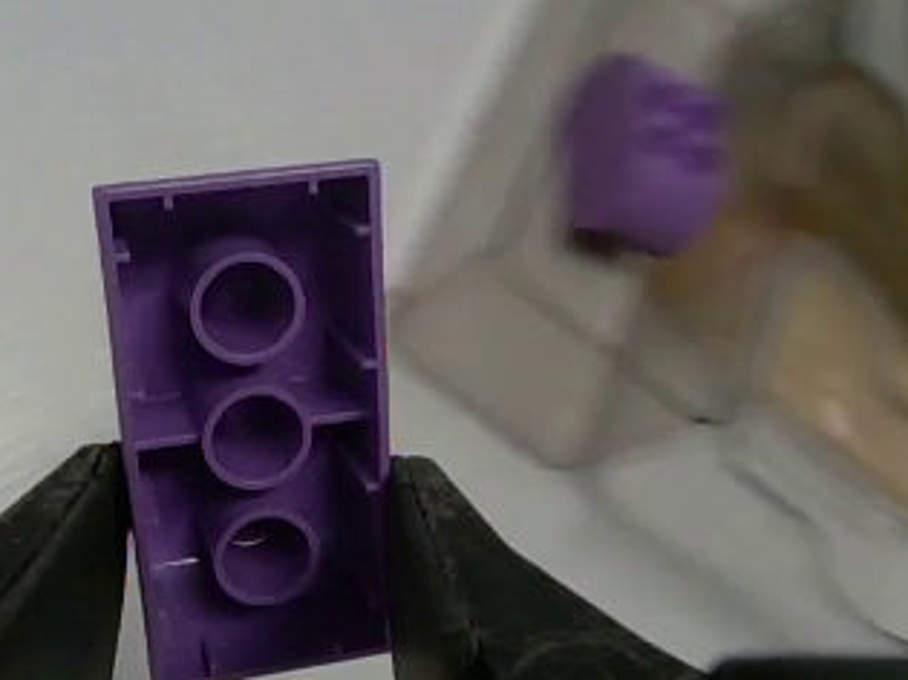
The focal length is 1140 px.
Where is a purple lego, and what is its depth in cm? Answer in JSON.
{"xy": [240, 278], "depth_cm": 13.5}
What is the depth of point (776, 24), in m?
0.403
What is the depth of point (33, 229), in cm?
28.9
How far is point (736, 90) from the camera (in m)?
0.400
